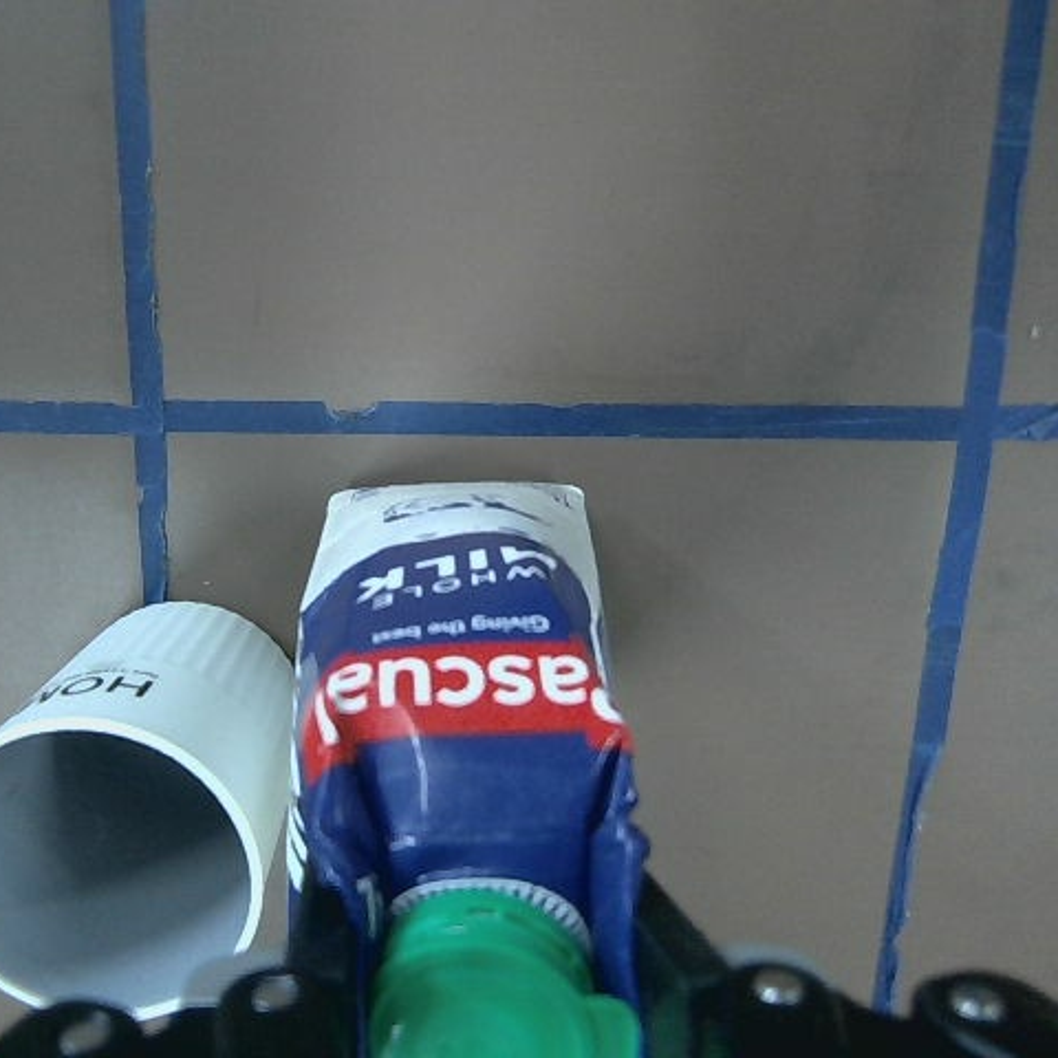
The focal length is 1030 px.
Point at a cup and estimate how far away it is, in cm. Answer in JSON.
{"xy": [91, 858], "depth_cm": 30.1}
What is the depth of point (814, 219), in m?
0.285
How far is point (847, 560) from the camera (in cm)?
30.8
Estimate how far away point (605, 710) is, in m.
0.144
